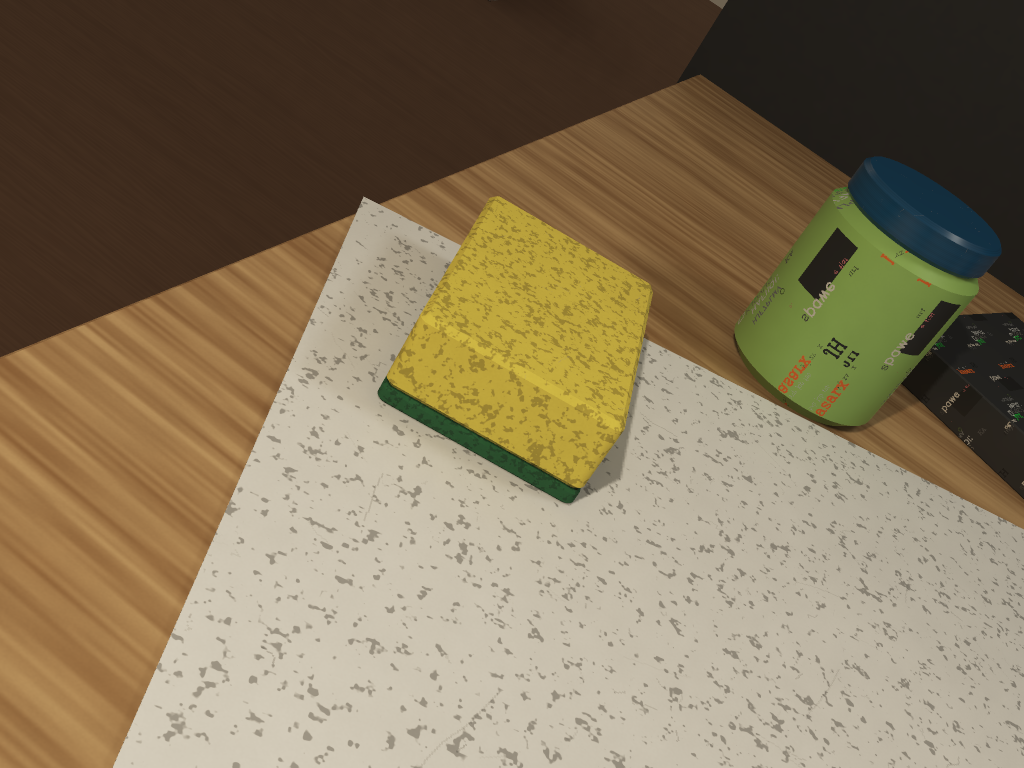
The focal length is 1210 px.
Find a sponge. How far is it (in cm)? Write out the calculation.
Location: (525, 351)
Opposite edges: (433, 294), (628, 406)
Size in pixels = sqrt((628 - 433)**2 + (406 - 294)**2) = 225 px
True size ~ 6.9 cm
Depth = focal length * true size / size in pixels = 1210 * 6.9 / 225 = 37.1 cm
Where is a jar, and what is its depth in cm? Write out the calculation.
Location: (864, 293)
Opposite edges: (786, 404), (944, 188)
Size in pixels = sqrt((944 - 786)**2 + (404 - 188)**2) = 268 px
True size ~ 11.4 cm
Depth = focal length * true size / size in pixels = 1210 * 11.4 / 268 = 51.5 cm
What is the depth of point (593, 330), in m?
0.40
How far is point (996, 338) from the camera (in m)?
0.66
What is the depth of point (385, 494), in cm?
34.2
